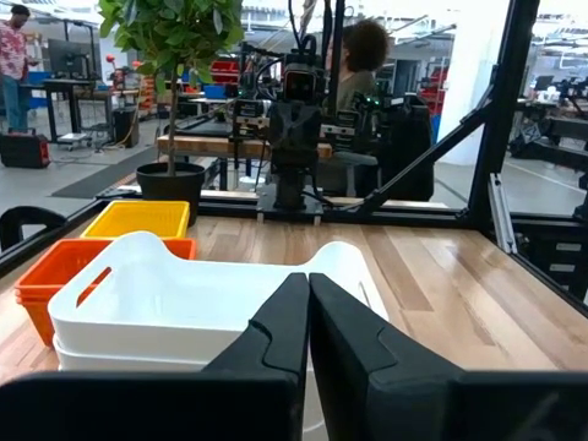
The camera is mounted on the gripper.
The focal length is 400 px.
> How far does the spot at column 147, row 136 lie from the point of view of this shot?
Maybe 491.5 cm.
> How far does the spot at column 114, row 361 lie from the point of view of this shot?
Maybe 22.2 cm.
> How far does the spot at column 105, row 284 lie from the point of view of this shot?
Maybe 28.7 cm.
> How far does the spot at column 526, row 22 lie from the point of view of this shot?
Maybe 66.1 cm.
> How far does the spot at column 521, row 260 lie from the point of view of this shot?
Maybe 64.4 cm.
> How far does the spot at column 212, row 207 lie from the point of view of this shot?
Maybe 76.4 cm.
